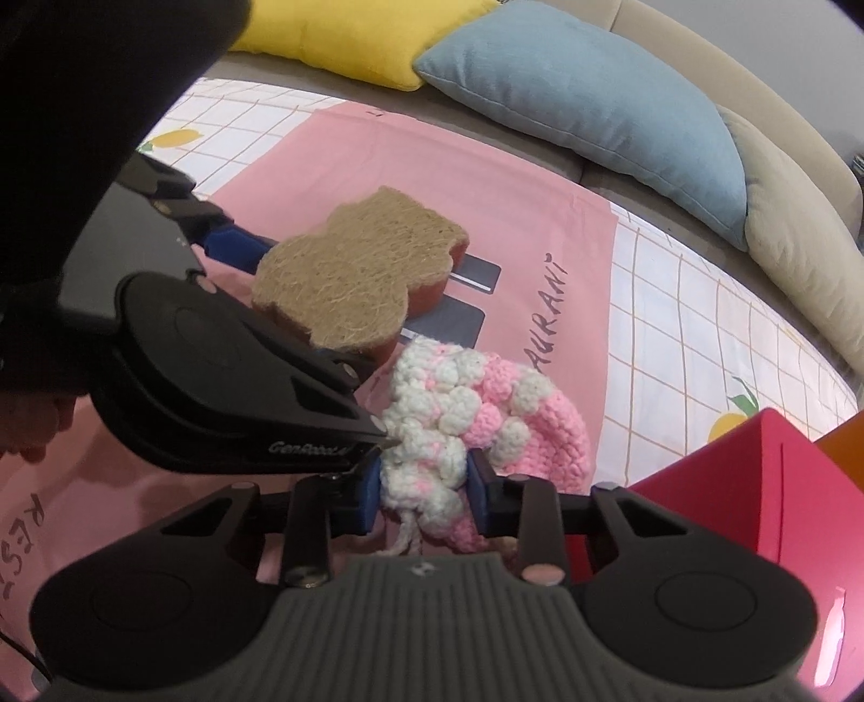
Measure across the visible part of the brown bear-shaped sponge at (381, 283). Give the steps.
Actual size ≈ 7.8 cm
Opposite edges: (300, 236), (428, 311)
Size in pixels = √((428 - 300)² + (311 - 236)²) = 148 px
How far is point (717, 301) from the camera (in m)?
0.30
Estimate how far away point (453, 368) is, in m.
0.16
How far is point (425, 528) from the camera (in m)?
0.13
